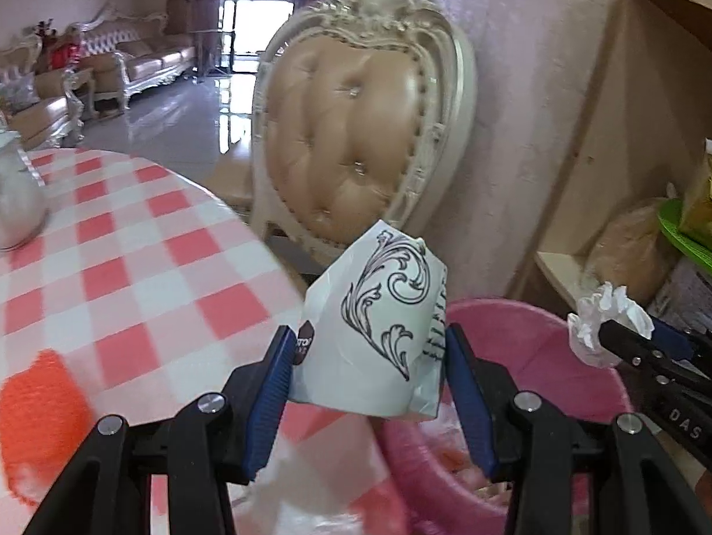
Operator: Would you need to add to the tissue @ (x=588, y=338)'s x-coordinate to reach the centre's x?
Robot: No.
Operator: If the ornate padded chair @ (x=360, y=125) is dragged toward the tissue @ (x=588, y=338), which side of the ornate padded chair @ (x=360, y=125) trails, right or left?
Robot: Left.
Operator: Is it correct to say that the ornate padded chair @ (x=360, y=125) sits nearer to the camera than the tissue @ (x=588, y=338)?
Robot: No.
